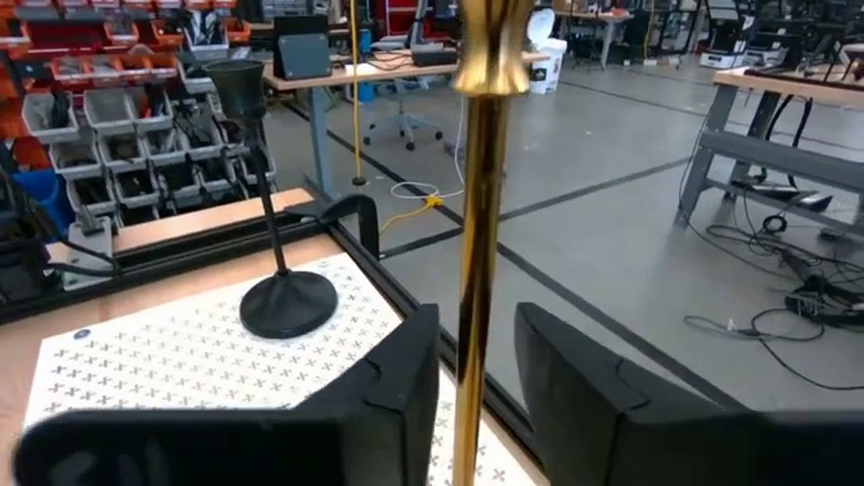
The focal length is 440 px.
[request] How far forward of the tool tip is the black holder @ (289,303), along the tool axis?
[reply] Roughly 6.8 inches
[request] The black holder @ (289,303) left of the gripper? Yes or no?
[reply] Yes
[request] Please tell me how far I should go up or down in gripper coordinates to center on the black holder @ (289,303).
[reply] Down: 3.4 inches
